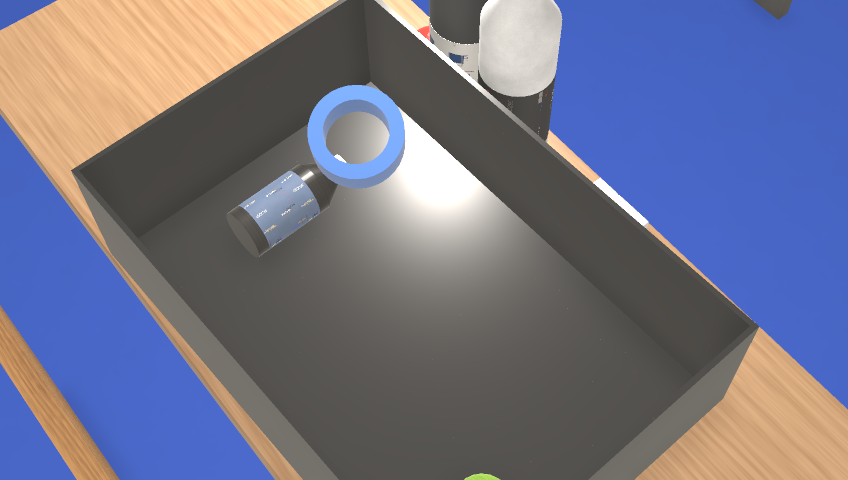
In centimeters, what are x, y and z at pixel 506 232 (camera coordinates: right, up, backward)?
(9.8, 0.9, -136.5)

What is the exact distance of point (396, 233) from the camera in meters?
1.366

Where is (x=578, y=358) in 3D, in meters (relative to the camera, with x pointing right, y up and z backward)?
(0.171, -0.131, -1.277)

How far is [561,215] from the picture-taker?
4.216 ft

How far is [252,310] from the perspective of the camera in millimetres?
1315

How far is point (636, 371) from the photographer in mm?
1267

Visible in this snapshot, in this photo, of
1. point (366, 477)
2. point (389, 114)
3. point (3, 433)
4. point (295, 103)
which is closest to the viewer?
point (366, 477)

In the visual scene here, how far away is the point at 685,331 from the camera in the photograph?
1.217 metres

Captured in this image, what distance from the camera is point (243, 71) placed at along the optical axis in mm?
1295

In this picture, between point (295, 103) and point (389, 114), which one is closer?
point (389, 114)

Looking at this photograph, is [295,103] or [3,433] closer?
[295,103]

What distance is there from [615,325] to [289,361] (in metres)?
0.367

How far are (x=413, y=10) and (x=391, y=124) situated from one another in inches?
12.03

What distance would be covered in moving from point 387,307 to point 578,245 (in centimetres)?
22.7

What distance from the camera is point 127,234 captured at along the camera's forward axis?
1.174 m

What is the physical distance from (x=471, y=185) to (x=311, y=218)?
7.88 inches

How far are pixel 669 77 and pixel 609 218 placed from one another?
5.142 feet

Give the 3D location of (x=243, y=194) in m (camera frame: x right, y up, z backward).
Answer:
(-0.219, 0.055, -1.399)

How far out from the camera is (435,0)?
4.220ft

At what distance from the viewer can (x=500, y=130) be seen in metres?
1.280

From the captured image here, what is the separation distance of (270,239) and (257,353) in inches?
5.19

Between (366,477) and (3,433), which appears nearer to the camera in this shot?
(366,477)

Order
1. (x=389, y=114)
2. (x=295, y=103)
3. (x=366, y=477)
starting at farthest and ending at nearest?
(x=295, y=103), (x=389, y=114), (x=366, y=477)
